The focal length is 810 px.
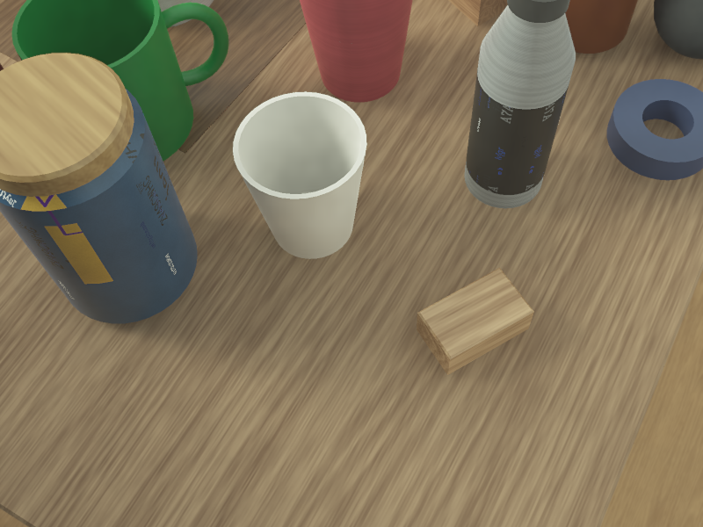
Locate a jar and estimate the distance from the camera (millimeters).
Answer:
(90, 189), 374 millimeters

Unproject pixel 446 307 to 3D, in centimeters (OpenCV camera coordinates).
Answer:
(5.3, 2.5, 45.2)

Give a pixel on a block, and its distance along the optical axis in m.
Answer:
(474, 321), 0.447 m

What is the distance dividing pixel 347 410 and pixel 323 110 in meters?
0.171

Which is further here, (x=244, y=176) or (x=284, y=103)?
(x=284, y=103)

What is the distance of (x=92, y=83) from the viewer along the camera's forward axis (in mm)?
383

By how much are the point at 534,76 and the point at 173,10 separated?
0.227 metres

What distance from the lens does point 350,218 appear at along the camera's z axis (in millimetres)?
478

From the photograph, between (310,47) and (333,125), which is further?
(310,47)

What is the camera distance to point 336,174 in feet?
1.639

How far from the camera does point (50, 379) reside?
1.535ft

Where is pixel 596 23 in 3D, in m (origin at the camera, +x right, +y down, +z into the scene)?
(0.163, -0.160, 0.540)

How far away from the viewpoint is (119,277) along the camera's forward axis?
43.3cm

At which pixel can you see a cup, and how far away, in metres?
(303, 162), 0.500 metres

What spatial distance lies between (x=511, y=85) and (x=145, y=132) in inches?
7.33

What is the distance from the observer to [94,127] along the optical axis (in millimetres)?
369

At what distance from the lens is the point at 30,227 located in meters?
0.387

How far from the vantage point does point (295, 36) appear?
1.948 ft

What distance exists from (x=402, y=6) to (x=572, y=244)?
0.178m

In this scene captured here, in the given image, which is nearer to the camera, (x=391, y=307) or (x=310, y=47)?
(x=391, y=307)
